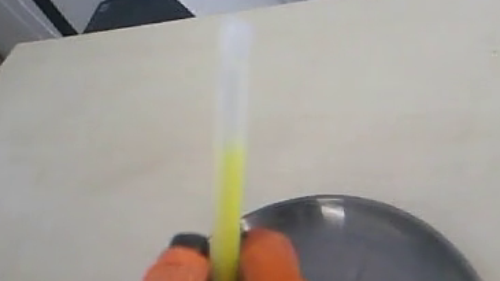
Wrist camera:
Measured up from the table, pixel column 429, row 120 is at zero millimetres.
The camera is three hundred sixty millimetres above the table.
